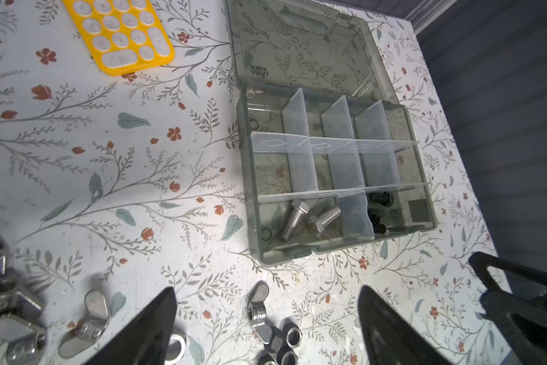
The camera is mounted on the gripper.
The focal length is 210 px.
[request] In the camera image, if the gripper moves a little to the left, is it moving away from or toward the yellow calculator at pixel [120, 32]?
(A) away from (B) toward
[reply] B
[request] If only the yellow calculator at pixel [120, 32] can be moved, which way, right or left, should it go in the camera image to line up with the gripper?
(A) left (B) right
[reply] B
